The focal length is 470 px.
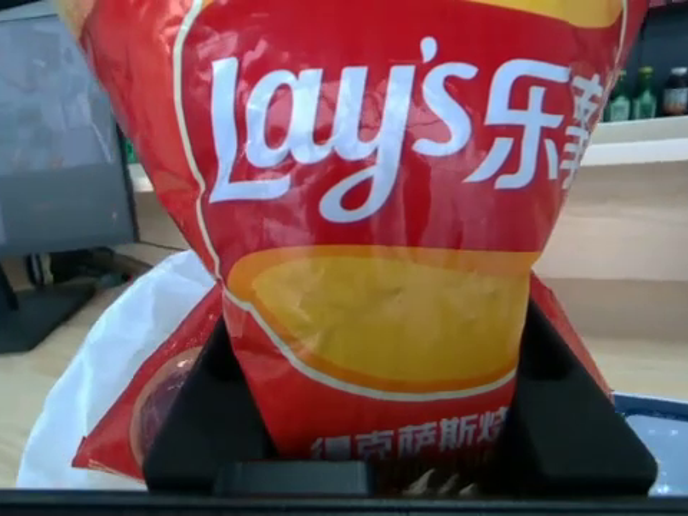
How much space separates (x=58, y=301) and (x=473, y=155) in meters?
0.709

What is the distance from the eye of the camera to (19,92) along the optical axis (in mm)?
540

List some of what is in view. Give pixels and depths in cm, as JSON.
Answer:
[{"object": "shopping bag", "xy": [96, 387], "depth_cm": 24.9}, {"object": "crisp bag", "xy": [369, 171], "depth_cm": 5.7}]

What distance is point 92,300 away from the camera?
660 mm

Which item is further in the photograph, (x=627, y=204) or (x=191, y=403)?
(x=627, y=204)

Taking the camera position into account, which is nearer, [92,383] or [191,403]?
[191,403]

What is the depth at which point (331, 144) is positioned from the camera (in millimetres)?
56

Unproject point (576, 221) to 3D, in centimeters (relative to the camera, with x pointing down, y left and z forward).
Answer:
(-3.9, -25.4, 51.3)

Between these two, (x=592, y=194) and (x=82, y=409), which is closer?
(x=82, y=409)

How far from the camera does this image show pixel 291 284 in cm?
6.1

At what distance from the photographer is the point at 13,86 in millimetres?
539

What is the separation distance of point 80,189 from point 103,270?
0.664 feet

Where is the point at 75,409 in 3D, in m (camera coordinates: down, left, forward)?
(0.076, 0.135, 0.234)

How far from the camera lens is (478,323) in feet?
0.217

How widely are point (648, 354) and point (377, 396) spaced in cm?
41.6

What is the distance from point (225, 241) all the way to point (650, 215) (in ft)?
1.780

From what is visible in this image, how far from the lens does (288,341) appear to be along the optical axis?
0.210 feet

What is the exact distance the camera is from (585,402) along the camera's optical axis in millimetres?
76
